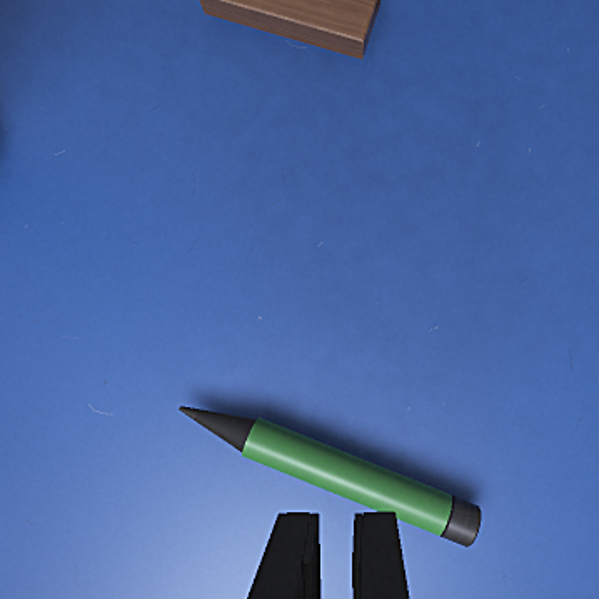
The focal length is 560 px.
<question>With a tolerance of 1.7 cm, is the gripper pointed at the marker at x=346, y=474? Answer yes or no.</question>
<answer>No.</answer>
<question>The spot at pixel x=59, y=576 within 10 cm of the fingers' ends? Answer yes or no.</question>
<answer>No.</answer>
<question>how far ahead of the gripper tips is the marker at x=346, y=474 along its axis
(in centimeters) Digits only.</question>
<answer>9.4</answer>
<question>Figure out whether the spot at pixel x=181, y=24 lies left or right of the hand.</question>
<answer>left</answer>
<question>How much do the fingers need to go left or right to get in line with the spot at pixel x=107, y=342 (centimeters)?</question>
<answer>11.5 left</answer>
